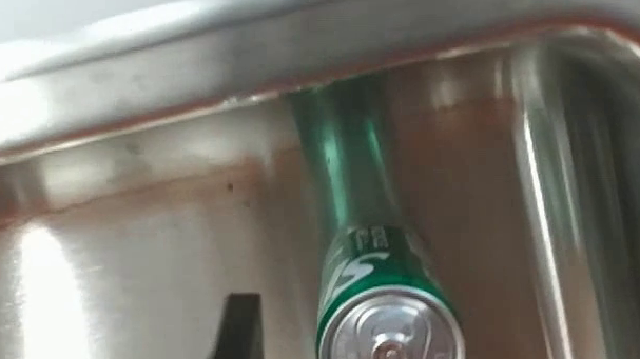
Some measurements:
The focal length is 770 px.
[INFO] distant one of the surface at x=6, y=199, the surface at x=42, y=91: The surface at x=6, y=199.
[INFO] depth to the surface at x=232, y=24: 24.8cm.
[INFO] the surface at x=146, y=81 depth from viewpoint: 25.2cm.
